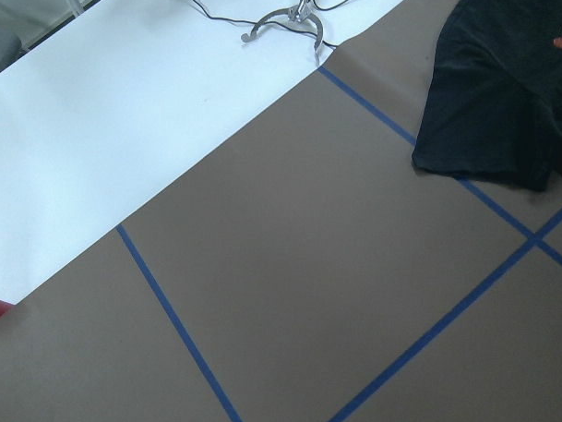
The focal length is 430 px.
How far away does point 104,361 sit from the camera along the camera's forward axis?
0.56 metres

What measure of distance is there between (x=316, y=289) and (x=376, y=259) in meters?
0.08

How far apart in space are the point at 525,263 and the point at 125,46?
0.92 metres

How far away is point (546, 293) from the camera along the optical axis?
481 mm

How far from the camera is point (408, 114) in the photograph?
62.3 centimetres

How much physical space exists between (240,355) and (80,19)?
974mm

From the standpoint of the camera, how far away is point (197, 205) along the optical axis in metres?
0.64

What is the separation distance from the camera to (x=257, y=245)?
586 mm

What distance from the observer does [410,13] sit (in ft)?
2.31

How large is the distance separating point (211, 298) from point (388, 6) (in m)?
0.68

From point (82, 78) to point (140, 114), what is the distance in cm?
21.6

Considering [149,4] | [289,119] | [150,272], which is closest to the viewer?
[150,272]

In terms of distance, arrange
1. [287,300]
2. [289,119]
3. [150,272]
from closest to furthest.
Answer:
[287,300] → [150,272] → [289,119]

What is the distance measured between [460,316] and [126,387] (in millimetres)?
415

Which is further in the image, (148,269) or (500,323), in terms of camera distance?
(148,269)

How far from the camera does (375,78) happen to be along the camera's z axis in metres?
0.66

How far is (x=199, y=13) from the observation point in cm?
98.4

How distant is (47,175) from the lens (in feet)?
2.85

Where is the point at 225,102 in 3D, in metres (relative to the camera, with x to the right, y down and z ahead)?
(-0.110, -0.215, 0.849)

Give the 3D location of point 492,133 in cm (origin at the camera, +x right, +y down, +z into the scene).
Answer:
(28.1, -10.3, 57.3)

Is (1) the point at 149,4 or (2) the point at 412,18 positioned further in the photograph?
(1) the point at 149,4

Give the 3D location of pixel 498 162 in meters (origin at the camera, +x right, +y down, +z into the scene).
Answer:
(0.280, -0.063, 0.554)

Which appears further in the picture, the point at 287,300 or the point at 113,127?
the point at 113,127
